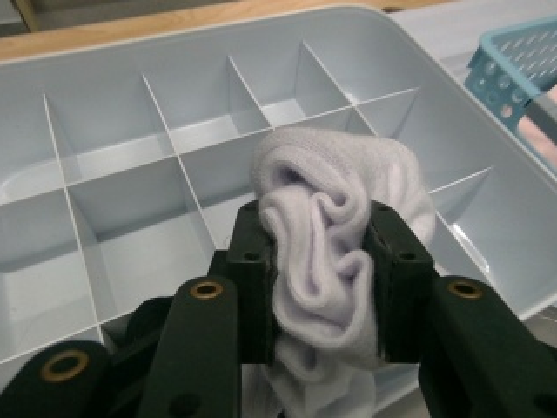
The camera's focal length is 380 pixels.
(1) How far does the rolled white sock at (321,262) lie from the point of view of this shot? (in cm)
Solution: 8.4 centimeters.
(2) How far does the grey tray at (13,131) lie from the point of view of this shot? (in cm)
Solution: 23.8 centimeters.
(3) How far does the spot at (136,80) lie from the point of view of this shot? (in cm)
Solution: 25.4 centimeters.
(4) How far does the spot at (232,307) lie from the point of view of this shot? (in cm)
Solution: 6.6 centimeters.
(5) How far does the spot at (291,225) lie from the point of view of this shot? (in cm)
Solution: 8.7 centimeters.
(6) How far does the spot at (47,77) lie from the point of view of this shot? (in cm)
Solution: 22.7 centimeters.
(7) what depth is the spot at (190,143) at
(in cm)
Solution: 29.2 centimeters.
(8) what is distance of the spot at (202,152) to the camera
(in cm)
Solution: 22.5 centimeters.
